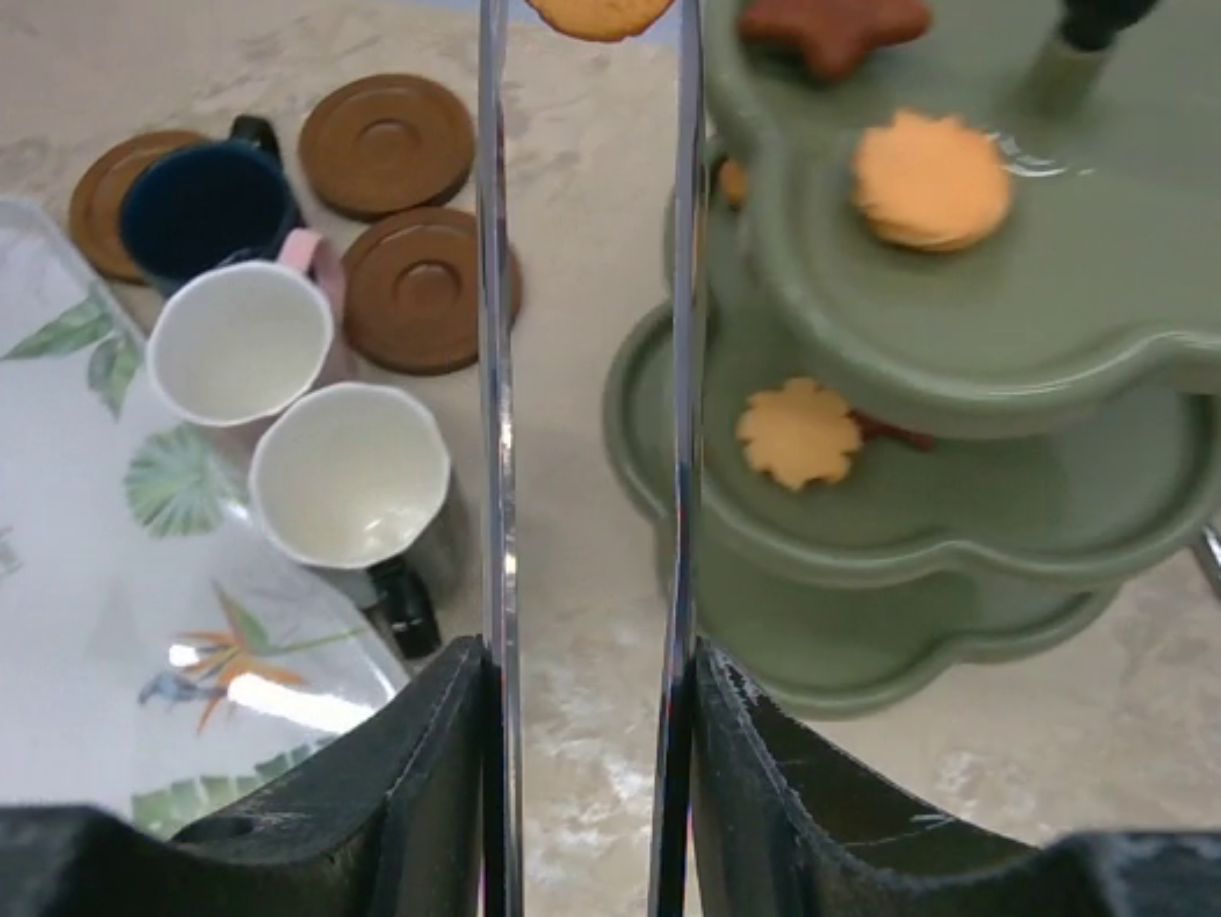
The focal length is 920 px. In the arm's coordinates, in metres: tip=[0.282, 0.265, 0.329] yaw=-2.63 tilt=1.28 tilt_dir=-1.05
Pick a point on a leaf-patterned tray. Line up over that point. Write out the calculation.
Leaf-patterned tray: at (140, 662)
Where the gripper would land: (625, 841)
Offset right in the image ≈ -0.244 m
Offset up in the image ≈ 0.085 m
Image right, in the arm's axes = (cos(yaw), sin(yaw)) = (cos(-2.63), sin(-2.63)) = (-0.872, -0.490)
Image up, in the arm's axes = (-sin(yaw), cos(yaw)) = (0.490, -0.872)
Move = offset right × image right + offset up × image up = -0.244 × (-0.872, -0.490) + 0.085 × (0.490, -0.872) = (0.254, 0.045) m
New position = tip + move = (0.282, 0.265) + (0.254, 0.045) = (0.536, 0.310) m
Length of the move = √(0.254² + 0.045²) = 0.258 m
Lined up already (within 0.02 m)? 0.258 ≥ 0.02, so no
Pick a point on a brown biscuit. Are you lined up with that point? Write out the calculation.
Brown biscuit: at (836, 24)
Where the gripper would land: (625, 841)
Offset right in the image ≈ 0.065 m
Offset up in the image ≈ 0.187 m
Image right, in the arm's axes = (cos(yaw), sin(yaw)) = (cos(-2.63), sin(-2.63)) = (-0.872, -0.490)
Image up, in the arm's axes = (-sin(yaw), cos(yaw)) = (0.490, -0.872)
Move = offset right × image right + offset up × image up = 0.065 × (-0.872, -0.490) + 0.187 × (0.490, -0.872) = (0.035, -0.195) m
New position = tip + move = (0.282, 0.265) + (0.035, -0.195) = (0.317, 0.070) m
Length of the move = √(0.035² + (-0.195)²) = 0.198 m
Lined up (within 0.02 m)? 0.198 ≥ 0.02, so no
